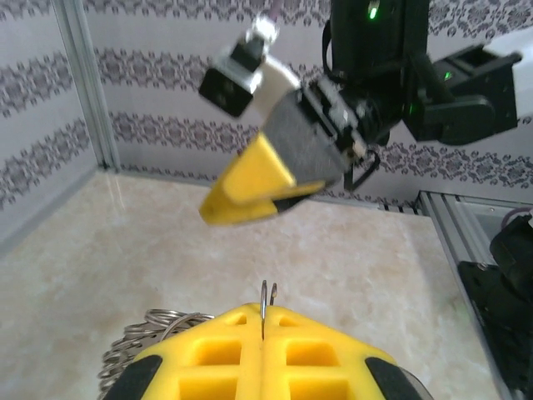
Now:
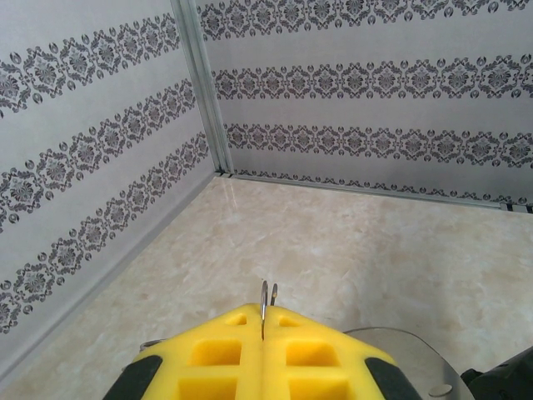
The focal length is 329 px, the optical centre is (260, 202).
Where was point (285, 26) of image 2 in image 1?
[183, 10]
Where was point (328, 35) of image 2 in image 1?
[229, 28]
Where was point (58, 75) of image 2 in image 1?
out of view
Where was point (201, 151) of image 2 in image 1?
[79, 141]
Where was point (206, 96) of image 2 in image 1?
[87, 77]
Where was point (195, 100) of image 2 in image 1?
[72, 80]
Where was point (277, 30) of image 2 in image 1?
[174, 13]
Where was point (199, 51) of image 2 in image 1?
[78, 22]
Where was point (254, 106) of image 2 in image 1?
[146, 95]
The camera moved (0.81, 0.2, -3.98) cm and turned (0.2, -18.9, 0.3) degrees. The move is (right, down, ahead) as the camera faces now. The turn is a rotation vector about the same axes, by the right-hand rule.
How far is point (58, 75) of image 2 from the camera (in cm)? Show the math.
Match in image 1: out of view, so can't triangulate
Depth by eye ≈ 50.4 cm
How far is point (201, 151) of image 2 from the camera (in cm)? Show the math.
Match in image 1: (79, 141)
Lens distortion: small
With the camera's turn undone = (79, 141) rotated by (-0.2, 18.9, -0.3) degrees = (202, 149)
Disparity in y = 149 - 151 = -2 px, too small to triangulate
Depth by eye ≈ 84.6 cm
